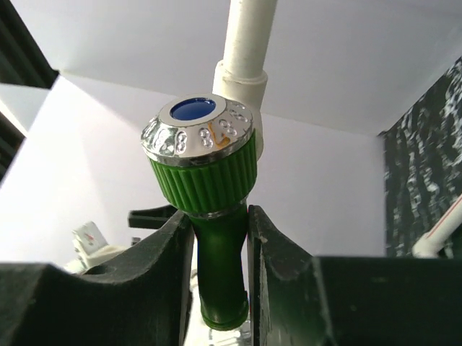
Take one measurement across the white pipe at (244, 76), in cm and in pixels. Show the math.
Physical size ~ 3.3 cm
Opposite edges: (215, 74), (267, 79)
Size in pixels = sqrt((267 - 215)**2 + (79 - 74)**2) = 52 px
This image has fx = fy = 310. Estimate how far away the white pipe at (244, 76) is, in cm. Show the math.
Distance = focal length * physical size / size in pixels = 310 * 3.3 / 52 = 19.7 cm
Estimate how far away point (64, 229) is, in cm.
72.9
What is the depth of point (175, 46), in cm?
74.0
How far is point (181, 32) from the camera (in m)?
0.696
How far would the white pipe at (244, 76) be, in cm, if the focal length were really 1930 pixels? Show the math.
Distance = focal length * physical size / size in pixels = 1930 * 3.3 / 52 = 122.5 cm
